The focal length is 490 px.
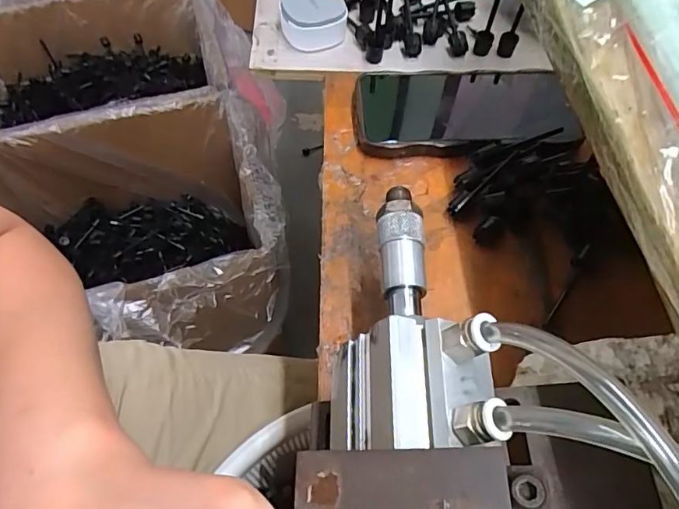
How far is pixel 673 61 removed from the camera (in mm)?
193

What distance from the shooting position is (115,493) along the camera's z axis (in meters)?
0.148

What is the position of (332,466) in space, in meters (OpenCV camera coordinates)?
(-0.003, 0.073, 0.166)

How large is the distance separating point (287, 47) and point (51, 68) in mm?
770

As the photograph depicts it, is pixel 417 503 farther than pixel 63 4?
No

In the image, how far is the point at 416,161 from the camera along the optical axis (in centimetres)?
35.8

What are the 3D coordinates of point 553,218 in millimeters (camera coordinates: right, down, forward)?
(140, -24, 322)

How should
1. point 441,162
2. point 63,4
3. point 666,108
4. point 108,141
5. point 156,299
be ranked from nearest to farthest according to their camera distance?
1. point 666,108
2. point 441,162
3. point 156,299
4. point 108,141
5. point 63,4

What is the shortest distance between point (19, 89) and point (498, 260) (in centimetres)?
103.5

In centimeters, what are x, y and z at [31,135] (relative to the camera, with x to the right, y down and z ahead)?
(-45.2, -17.3, 70.9)

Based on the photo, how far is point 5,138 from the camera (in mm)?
700

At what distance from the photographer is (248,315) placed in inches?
24.98

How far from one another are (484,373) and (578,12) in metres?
0.170

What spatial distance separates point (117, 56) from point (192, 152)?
0.332 metres

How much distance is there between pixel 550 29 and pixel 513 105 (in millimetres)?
257

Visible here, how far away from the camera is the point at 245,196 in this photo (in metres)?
0.679

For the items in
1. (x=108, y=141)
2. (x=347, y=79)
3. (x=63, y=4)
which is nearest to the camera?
(x=347, y=79)

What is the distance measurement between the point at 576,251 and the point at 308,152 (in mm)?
1020

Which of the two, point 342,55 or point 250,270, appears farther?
point 250,270

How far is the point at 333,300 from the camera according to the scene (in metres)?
0.302

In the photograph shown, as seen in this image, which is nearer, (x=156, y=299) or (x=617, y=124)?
(x=617, y=124)

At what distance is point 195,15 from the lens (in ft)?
3.078

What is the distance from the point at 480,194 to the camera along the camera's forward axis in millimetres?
328
